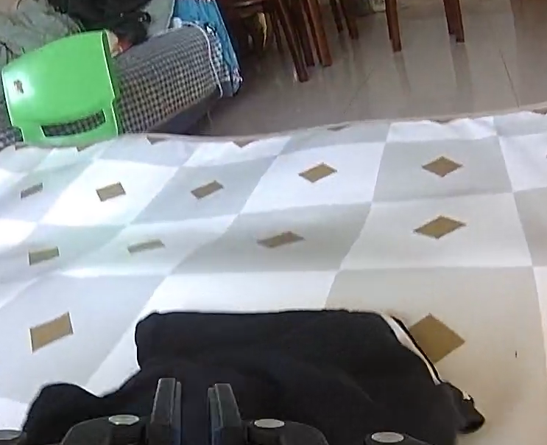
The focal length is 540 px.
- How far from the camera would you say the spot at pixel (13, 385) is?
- 0.41 m
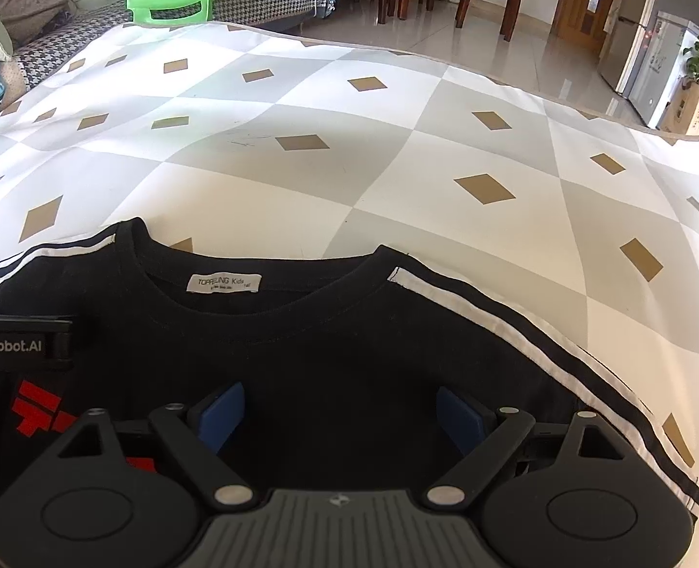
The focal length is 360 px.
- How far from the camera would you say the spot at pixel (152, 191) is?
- 0.24 m
